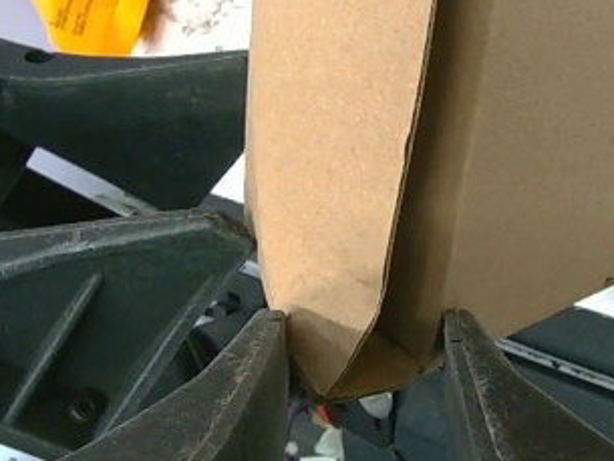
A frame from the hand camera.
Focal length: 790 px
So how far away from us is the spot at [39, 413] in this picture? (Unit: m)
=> It's about 0.198 meters away.
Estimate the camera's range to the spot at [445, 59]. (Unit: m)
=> About 0.119 meters.
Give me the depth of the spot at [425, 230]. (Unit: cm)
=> Somewhere near 13.2 centimeters.
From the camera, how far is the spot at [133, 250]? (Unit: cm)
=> Depth: 17.5 centimeters.
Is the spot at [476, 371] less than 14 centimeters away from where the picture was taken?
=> Yes
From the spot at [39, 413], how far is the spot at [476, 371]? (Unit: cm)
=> ~12.7 centimeters
